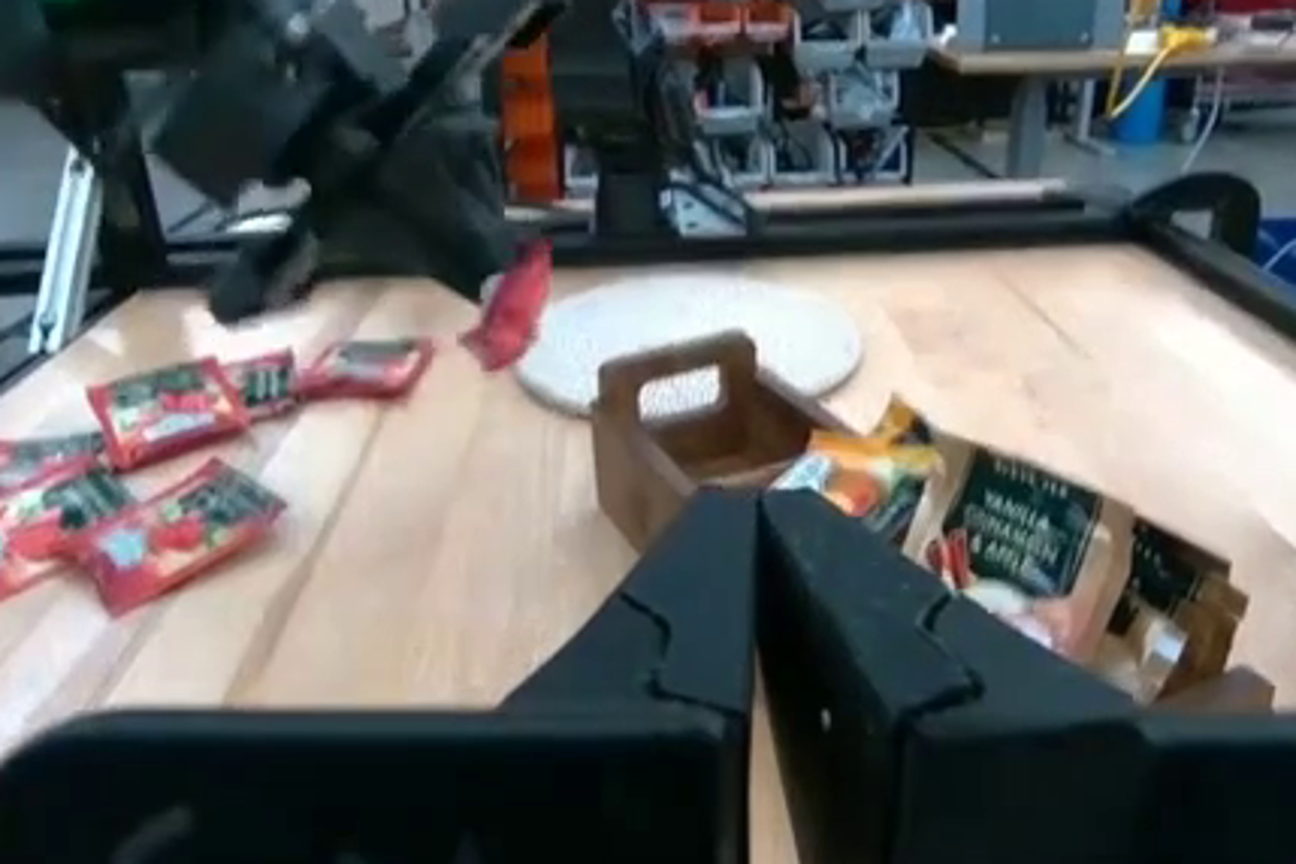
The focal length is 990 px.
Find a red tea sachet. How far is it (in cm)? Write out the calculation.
Position in the image: (364, 367)
Endpoints: (309, 368), (427, 368)
Apparent size = 427 − 309 = 118 px
Actual size ≈ 6.5 cm
Depth = focal length × actual size / apparent size = 990 × 6.5 / 118 = 54.5 cm
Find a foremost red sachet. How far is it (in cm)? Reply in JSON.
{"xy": [216, 512], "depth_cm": 40.7}
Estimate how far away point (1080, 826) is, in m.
0.04
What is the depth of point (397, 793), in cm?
3.6
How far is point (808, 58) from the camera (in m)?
2.23
